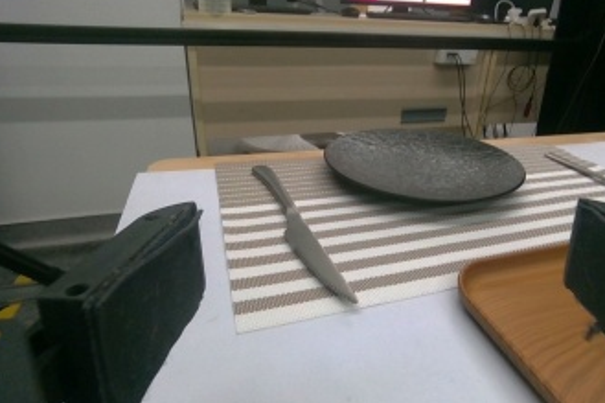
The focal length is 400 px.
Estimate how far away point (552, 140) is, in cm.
64.4
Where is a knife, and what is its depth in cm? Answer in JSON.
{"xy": [300, 238], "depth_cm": 30.1}
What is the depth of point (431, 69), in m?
1.580
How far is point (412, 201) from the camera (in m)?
0.373
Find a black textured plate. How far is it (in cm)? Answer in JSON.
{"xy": [433, 166], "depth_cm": 44.1}
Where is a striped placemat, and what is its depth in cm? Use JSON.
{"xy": [399, 245], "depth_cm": 30.5}
